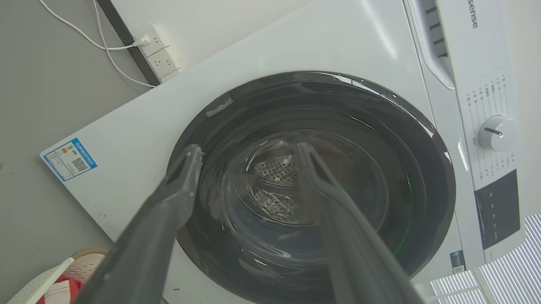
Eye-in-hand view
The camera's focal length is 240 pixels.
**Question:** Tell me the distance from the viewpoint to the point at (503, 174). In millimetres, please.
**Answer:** 467

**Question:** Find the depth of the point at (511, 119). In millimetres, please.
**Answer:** 412

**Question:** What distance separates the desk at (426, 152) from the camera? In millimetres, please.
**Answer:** no desk in view

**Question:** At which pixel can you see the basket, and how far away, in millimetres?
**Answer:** (32, 295), 308 mm

